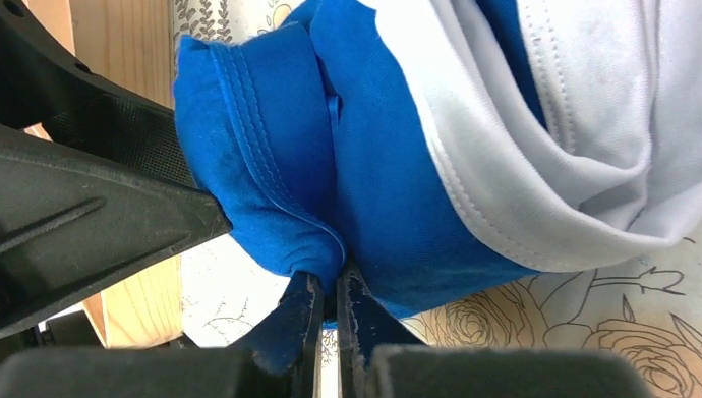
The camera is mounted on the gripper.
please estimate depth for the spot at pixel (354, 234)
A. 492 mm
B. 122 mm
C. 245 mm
B.

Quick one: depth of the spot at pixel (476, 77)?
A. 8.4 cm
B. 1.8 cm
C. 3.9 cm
A.

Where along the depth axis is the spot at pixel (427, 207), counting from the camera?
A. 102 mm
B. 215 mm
A.

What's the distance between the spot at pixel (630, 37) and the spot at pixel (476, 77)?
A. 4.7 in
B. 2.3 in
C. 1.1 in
C.

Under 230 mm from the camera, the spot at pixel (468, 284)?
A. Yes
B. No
A.

